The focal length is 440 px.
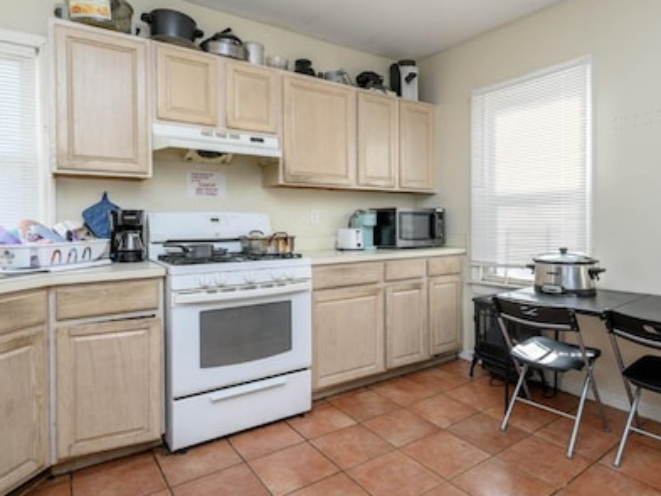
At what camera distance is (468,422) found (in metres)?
2.53

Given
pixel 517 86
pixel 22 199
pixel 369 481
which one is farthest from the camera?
pixel 517 86

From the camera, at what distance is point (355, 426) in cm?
258

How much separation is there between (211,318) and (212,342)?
0.13m

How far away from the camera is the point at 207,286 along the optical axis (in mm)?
2381

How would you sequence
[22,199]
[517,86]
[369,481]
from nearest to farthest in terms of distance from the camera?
[369,481]
[22,199]
[517,86]

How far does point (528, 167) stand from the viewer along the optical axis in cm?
307

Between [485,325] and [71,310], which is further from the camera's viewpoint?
[485,325]

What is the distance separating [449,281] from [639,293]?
4.47ft

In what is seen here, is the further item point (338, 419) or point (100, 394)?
point (338, 419)

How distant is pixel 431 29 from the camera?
3.27 m

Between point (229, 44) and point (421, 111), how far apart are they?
1704 millimetres

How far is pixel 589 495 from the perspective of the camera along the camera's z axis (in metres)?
1.83

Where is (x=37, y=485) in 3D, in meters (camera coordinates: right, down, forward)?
(-1.31, 1.07, 2.15)

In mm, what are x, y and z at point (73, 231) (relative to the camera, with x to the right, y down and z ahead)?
(-1381, -100, 2498)

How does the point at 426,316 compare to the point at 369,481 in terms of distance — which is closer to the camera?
the point at 369,481

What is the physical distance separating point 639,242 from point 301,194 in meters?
2.36

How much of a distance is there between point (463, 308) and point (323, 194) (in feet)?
4.96

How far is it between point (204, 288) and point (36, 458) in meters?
0.99

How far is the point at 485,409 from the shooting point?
2.69m

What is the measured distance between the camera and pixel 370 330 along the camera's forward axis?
121 inches

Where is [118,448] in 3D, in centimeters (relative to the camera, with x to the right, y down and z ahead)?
(-104, 99, 232)

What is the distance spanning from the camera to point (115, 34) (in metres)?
2.47
